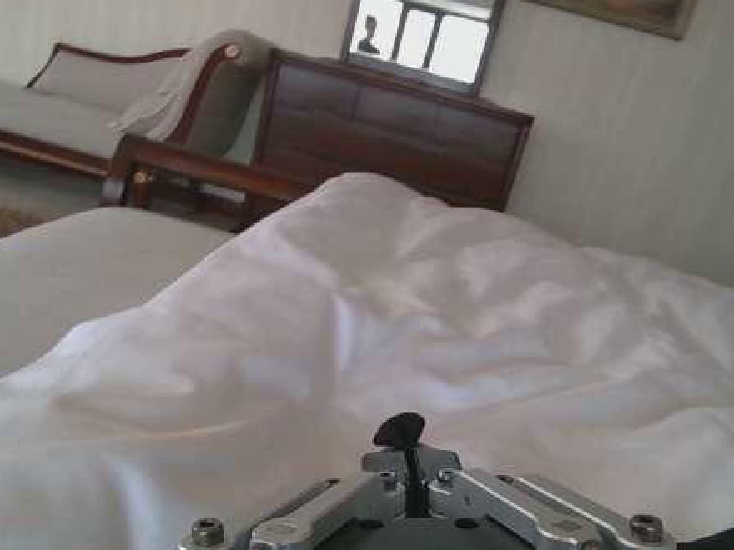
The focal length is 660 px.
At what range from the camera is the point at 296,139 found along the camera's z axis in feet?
9.610

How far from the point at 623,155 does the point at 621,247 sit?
1.529ft

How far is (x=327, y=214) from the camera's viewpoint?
0.919 meters

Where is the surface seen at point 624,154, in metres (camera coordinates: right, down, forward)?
(1.285, -0.600, 3.299)

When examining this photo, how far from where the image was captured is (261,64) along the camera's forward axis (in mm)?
2822

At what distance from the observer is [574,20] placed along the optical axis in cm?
317.2

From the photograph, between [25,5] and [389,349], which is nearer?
[389,349]

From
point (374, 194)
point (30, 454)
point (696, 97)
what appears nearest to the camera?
point (30, 454)

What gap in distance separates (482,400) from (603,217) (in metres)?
3.114

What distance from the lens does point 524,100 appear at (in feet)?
10.759

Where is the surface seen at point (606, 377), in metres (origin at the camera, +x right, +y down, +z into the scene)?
(0.218, 0.094, 0.592)

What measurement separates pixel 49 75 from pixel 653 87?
2965 millimetres

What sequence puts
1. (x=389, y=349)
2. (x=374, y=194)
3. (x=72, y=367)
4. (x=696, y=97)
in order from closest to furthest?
(x=72, y=367)
(x=389, y=349)
(x=374, y=194)
(x=696, y=97)

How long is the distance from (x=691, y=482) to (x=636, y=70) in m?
3.171

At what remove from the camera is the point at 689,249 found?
3.383 m

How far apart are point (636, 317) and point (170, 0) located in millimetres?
3134

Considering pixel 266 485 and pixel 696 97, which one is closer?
pixel 266 485

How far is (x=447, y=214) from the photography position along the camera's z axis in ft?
3.983

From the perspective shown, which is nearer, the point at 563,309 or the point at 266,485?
the point at 266,485

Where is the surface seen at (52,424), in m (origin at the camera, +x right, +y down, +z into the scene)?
(-0.128, 0.061, 0.264)

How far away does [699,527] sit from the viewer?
391 mm

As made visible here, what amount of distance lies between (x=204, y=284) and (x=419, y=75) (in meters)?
2.959

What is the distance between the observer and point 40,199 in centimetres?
292.2
